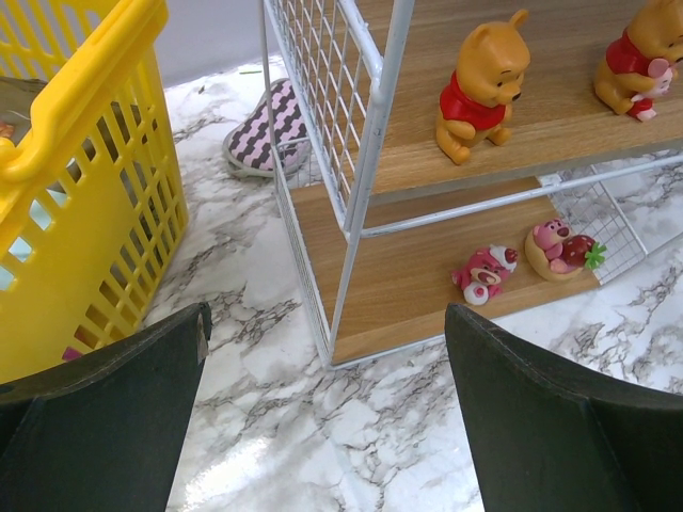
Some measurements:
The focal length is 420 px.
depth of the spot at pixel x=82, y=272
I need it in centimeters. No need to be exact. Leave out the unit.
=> 26
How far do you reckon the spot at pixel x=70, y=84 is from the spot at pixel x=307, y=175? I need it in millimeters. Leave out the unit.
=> 299
